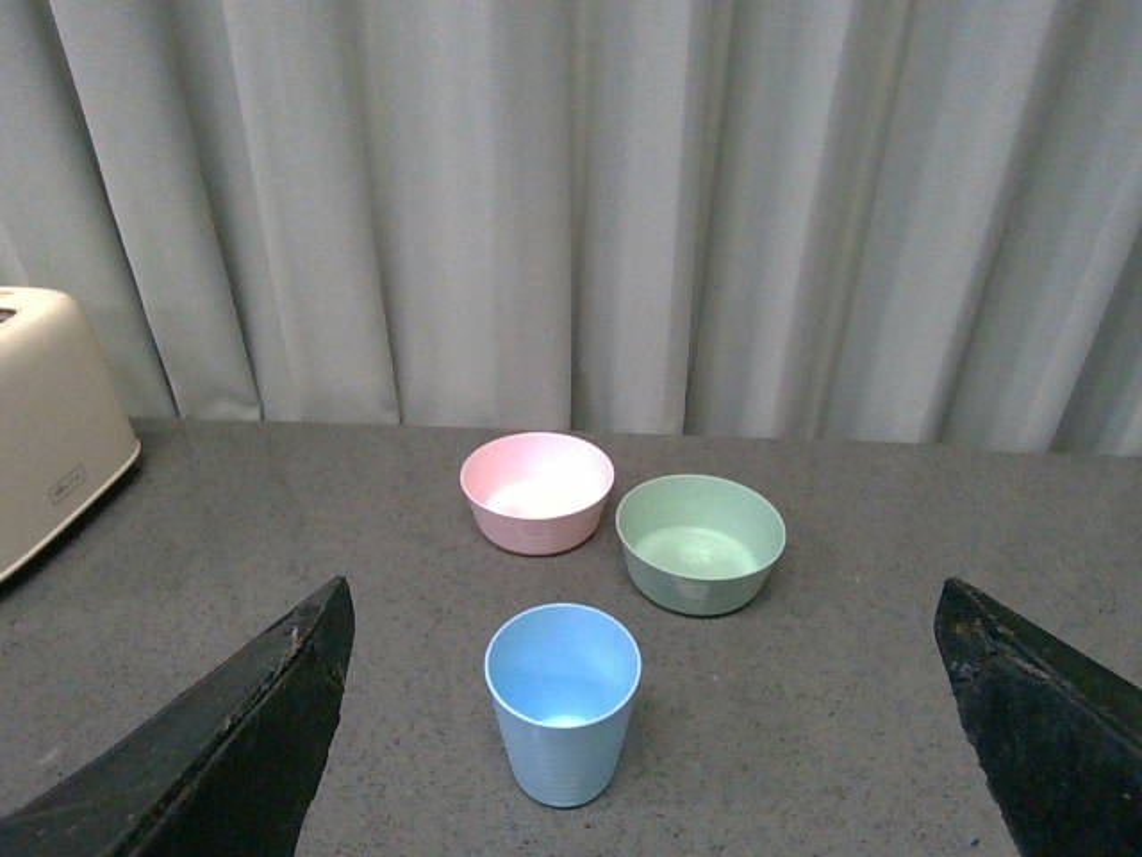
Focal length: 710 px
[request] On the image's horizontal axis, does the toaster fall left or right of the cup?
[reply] left
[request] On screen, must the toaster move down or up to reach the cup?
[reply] down
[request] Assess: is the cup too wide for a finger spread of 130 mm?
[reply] no
